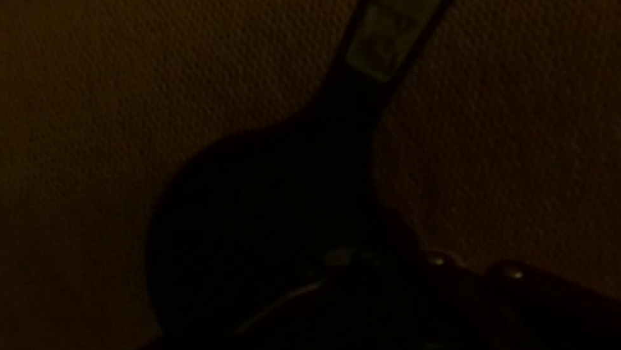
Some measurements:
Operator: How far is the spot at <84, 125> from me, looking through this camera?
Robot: Estimated at 7.5 inches.
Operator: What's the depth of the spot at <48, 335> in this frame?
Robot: I'd say 8.5 inches.
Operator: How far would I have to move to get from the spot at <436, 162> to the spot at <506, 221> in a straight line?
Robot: approx 1.4 inches
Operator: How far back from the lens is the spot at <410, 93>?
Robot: I'd say 6.9 inches.
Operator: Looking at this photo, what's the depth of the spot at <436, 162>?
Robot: It's roughly 7.1 inches from the lens.
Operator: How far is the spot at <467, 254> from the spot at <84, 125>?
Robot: About 6.5 inches apart.
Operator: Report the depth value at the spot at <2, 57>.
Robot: Around 7.8 inches.
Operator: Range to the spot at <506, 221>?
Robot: Depth: 7.3 inches.
